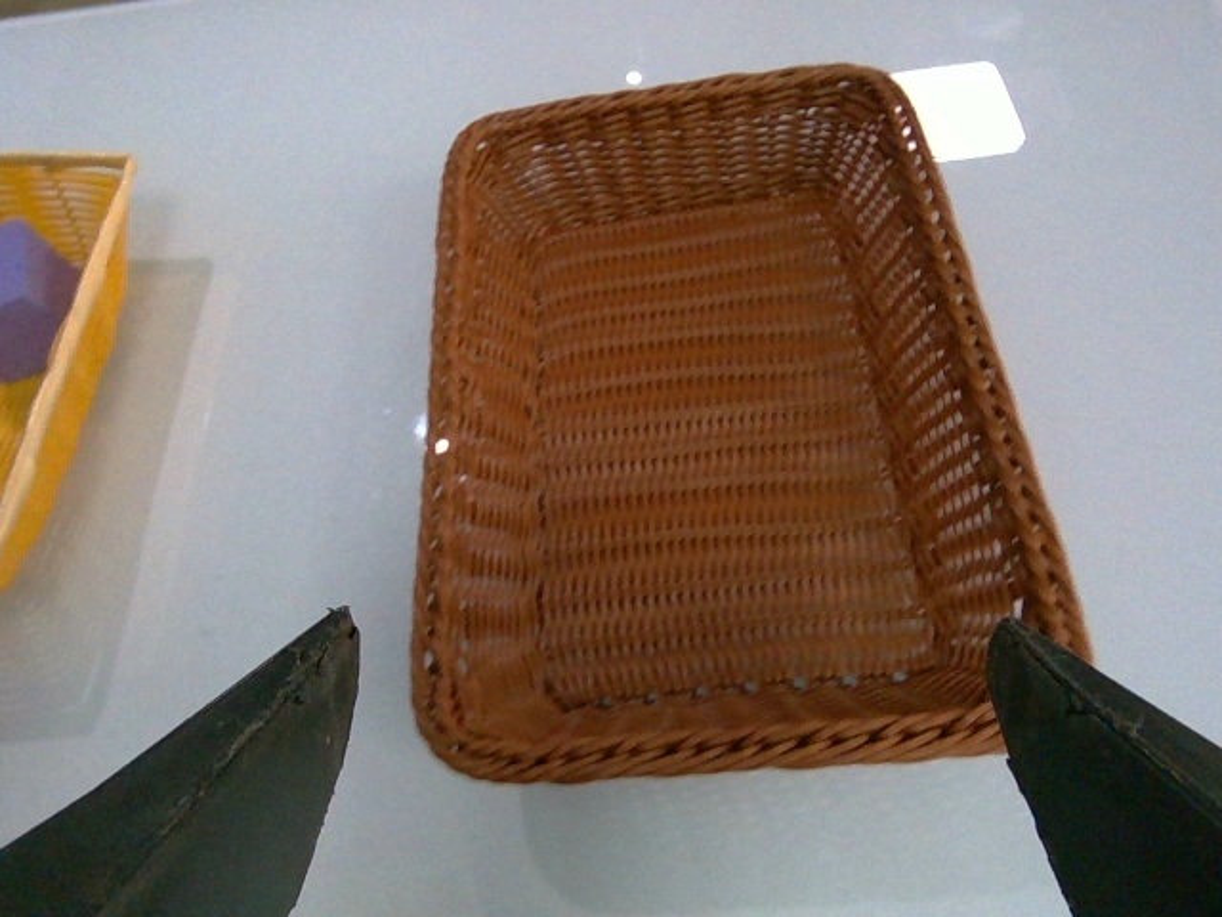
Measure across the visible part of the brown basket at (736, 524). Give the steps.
Real size ≈ 24.0 cm
Edges: (429, 444), (1011, 403)
Apparent size = sqrt((1011 - 429)^2 + (444 - 403)^2) = 583 px
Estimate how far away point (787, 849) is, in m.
0.298
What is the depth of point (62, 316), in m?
0.418
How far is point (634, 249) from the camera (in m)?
0.443
